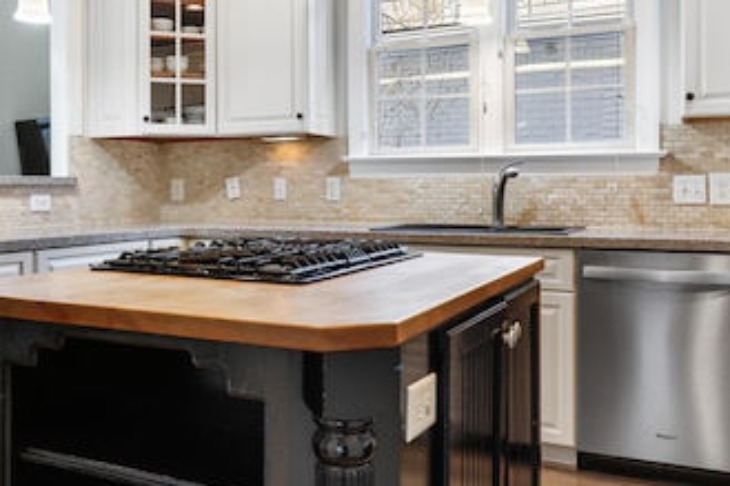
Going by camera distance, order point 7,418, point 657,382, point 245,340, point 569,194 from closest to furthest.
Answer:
point 245,340, point 7,418, point 657,382, point 569,194

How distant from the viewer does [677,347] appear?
9.92ft

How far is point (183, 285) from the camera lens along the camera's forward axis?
150 centimetres

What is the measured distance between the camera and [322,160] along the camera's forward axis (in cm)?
419

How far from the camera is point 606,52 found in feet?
12.2

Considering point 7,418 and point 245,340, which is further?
point 7,418

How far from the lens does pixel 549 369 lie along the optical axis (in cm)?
323

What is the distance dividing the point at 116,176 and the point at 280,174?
892 millimetres

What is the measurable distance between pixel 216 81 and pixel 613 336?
2.24 m

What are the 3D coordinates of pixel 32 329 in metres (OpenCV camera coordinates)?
(-0.58, 0.15, 1.36)

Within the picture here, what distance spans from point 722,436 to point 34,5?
10.1 ft

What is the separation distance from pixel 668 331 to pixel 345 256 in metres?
1.65

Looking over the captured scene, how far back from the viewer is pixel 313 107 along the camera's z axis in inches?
154

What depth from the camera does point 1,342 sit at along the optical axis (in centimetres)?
140

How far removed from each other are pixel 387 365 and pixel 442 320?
181 millimetres

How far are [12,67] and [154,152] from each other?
1889 mm

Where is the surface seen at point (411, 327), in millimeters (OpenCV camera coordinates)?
(65, 122, 1203)

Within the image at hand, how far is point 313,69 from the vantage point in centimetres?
389

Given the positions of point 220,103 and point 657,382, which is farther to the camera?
point 220,103

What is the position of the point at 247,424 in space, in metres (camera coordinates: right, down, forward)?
(-0.23, 0.35, 1.57)

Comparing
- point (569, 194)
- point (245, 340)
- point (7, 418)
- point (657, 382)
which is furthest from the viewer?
point (569, 194)

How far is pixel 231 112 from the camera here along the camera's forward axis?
4.00m

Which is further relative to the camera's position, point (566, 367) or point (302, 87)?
point (302, 87)
